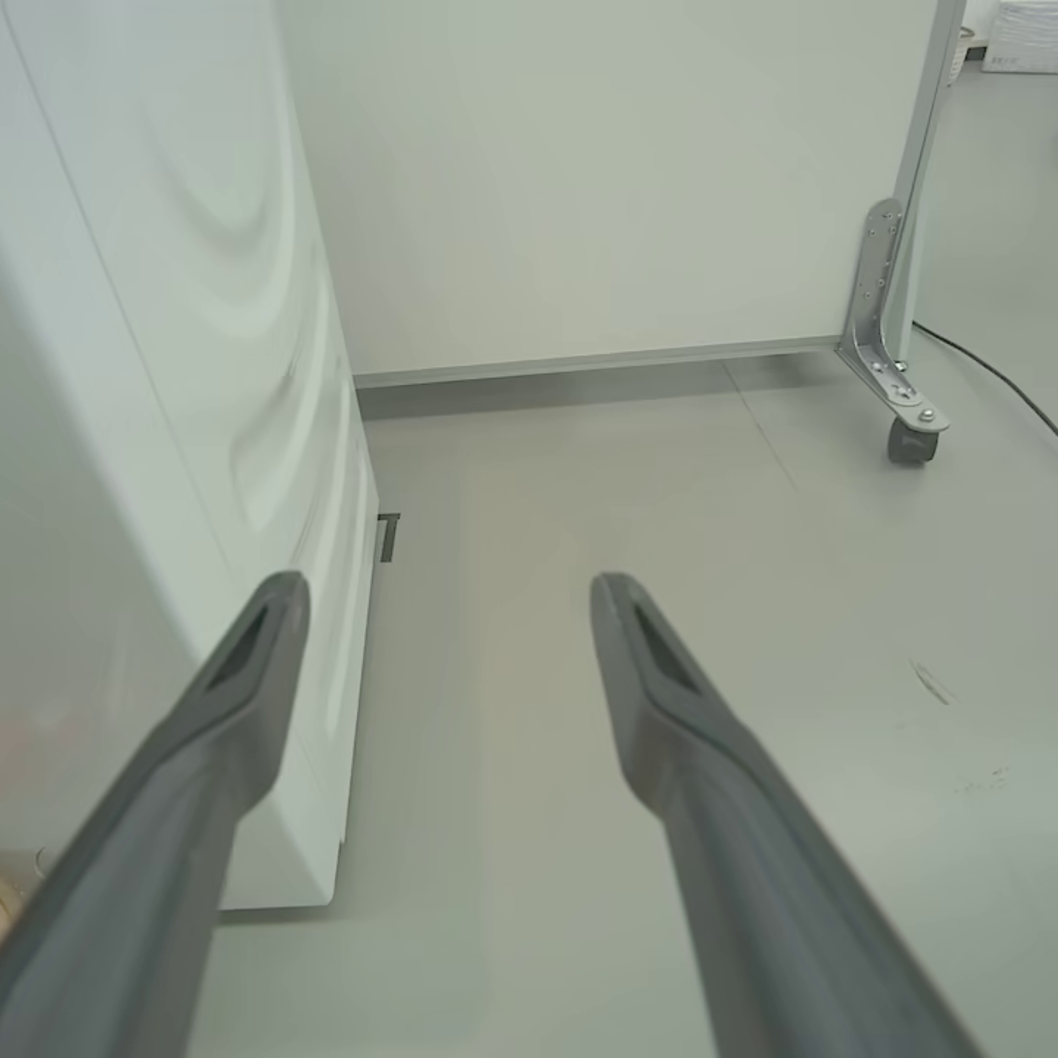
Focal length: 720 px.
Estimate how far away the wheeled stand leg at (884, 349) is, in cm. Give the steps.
True span: about 24.4 cm
Edges: (862, 240), (908, 463)
Apparent span = sqrt((908 - 862)^2 + (463 - 240)^2) = 228 px
Distance = focal length * true span / apparent span = 720 * 24.4 / 228 = 77.1 cm
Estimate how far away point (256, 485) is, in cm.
38.4
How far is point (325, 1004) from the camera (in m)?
0.43
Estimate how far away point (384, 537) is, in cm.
77.0
